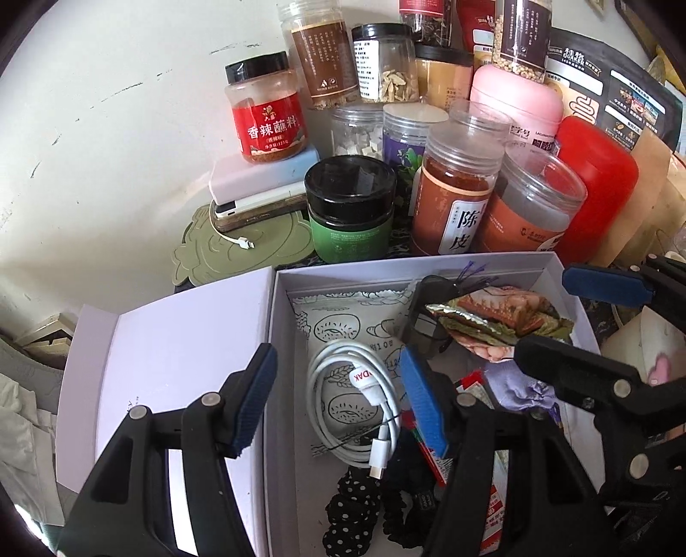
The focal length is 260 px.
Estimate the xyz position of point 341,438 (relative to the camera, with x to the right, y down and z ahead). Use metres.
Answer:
(0.001, 0.096, 0.134)

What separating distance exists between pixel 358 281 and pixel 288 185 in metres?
0.15

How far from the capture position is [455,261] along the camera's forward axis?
0.567 ft

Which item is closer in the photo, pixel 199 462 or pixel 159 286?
pixel 199 462

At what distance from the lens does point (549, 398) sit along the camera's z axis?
4.95 inches

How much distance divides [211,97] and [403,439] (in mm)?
354

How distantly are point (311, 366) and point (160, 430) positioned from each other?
95mm

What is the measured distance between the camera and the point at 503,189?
17.4cm

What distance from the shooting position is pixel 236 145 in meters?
0.27

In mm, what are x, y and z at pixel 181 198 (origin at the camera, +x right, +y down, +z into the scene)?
(-210, -103, 294)

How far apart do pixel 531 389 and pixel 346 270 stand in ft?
0.51

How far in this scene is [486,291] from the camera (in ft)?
0.42

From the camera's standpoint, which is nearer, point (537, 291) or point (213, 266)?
point (537, 291)

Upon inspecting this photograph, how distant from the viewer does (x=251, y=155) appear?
23.2cm

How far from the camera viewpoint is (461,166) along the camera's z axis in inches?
6.09

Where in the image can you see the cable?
(355,406)

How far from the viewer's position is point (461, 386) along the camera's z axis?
0.468ft

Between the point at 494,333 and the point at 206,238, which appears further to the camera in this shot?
the point at 206,238
